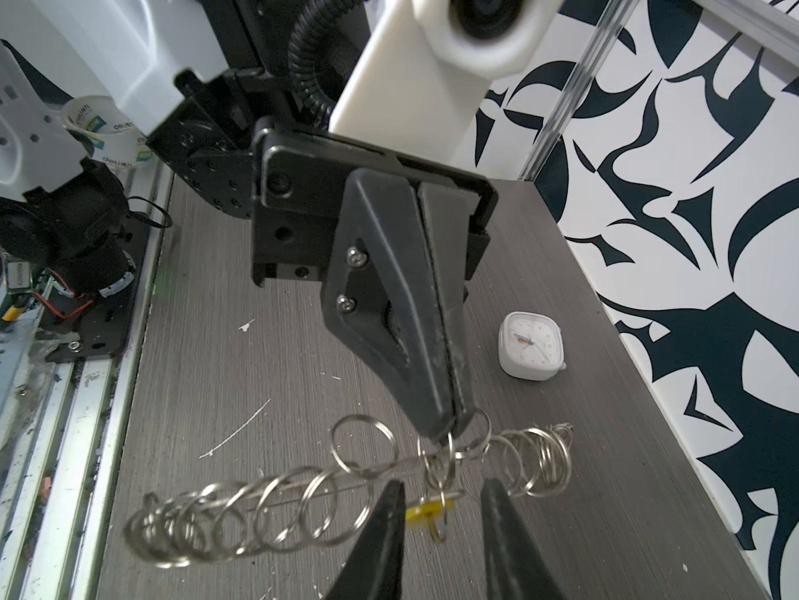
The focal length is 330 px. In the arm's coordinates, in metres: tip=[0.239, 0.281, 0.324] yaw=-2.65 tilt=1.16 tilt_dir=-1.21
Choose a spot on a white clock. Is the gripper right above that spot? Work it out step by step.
White clock: at (529, 336)
Spot straight below the gripper: (348, 561)
Offset right in the picture ≈ 0.221 m
Offset up in the picture ≈ 0.260 m
Picture right, in the arm's axes = (cos(yaw), sin(yaw)) = (cos(-2.65), sin(-2.65)) = (-0.882, -0.472)
Picture up, in the arm's axes = (-sin(yaw), cos(yaw)) = (0.472, -0.882)
Move = offset right × picture right + offset up × picture up = 0.221 × (-0.882, -0.472) + 0.260 × (0.472, -0.882) = (-0.072, -0.334) m
Target = tip + move = (0.239, 0.281) + (-0.072, -0.334) = (0.167, -0.053) m
Distance to move = √((-0.072)² + (-0.334)²) = 0.342 m
Lined up (within 0.02 m)? 0.342 ≥ 0.02, so no
